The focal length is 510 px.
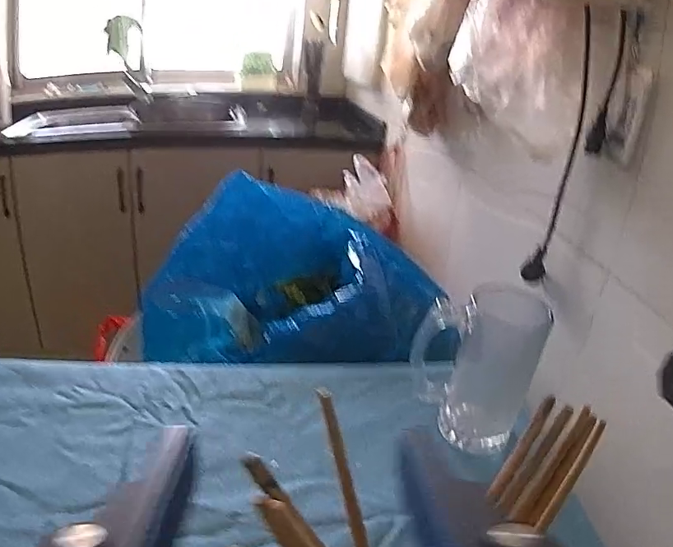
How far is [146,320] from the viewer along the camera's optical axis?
66.4 cm

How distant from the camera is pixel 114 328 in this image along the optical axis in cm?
89.3

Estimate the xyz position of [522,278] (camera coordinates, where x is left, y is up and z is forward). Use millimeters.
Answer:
(-261, -4, 676)

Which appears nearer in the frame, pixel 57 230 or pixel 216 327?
pixel 216 327

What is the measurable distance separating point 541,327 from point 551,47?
0.386 meters

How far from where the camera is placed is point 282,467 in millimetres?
427

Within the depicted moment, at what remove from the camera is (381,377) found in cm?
56.5

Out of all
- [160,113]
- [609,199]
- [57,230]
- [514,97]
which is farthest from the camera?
[160,113]

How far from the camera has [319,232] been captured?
80.0 cm

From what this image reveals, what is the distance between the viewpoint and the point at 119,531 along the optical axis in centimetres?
7.9

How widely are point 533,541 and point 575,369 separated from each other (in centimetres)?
59.9

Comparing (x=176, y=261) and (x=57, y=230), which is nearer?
(x=176, y=261)

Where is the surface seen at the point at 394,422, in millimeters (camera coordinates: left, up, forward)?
(-61, -151, 500)

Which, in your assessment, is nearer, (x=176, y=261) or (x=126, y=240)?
(x=176, y=261)

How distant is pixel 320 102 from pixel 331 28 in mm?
295

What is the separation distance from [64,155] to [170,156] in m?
0.308

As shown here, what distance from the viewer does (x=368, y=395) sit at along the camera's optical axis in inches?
20.95

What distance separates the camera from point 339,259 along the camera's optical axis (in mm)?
809

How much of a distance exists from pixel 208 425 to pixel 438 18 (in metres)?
0.754

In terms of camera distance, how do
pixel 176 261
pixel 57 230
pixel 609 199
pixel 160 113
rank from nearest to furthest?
pixel 609 199
pixel 176 261
pixel 57 230
pixel 160 113

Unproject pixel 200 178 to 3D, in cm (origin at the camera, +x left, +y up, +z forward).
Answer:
(37.6, 26.7, 135.8)

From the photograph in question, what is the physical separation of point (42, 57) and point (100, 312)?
1.101 metres

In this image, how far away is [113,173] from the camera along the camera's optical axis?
1294mm
